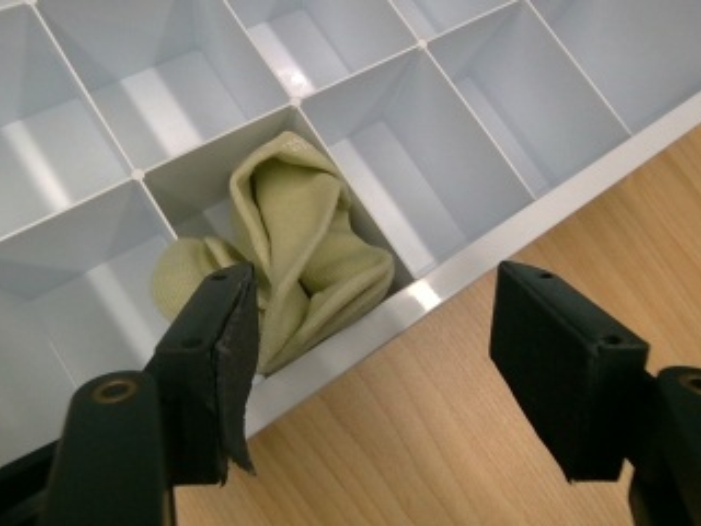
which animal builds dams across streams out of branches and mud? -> beavers build dams like that.
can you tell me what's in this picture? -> a crumpled olive-green cloth item sits in one compartment of a white divided tray on a light wooden surface, with two black gripper jaws in the foreground.
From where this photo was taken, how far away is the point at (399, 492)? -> 7.6 inches
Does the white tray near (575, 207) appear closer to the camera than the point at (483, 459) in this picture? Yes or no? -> yes
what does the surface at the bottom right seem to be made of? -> wood, or something wood-look
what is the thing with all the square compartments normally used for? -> it's used to keep small items sorted and separated.
